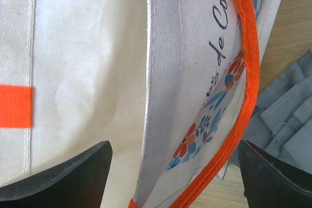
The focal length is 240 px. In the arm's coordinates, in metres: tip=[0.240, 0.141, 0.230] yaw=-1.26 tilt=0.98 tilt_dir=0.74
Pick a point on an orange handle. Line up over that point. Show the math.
Orange handle: at (249, 82)
Where the gripper would land: (173, 147)
Offset right in the image ≈ 0.017 m
Offset up in the image ≈ 0.047 m
Image right, in the arm's axes = (cos(yaw), sin(yaw)) = (cos(-1.26), sin(-1.26)) = (0.306, -0.952)
Image up, in the arm's axes = (-sin(yaw), cos(yaw)) = (0.952, 0.306)
Move = offset right × image right + offset up × image up = 0.017 × (0.306, -0.952) + 0.047 × (0.952, 0.306) = (0.050, -0.002) m
Goal = tip + move = (0.240, 0.141) + (0.050, -0.002) = (0.290, 0.139) m
Distance to move = √(0.050² + (-0.002)²) = 0.050 m
Lined up already (within 0.02 m)? 0.050 ≥ 0.02, so no
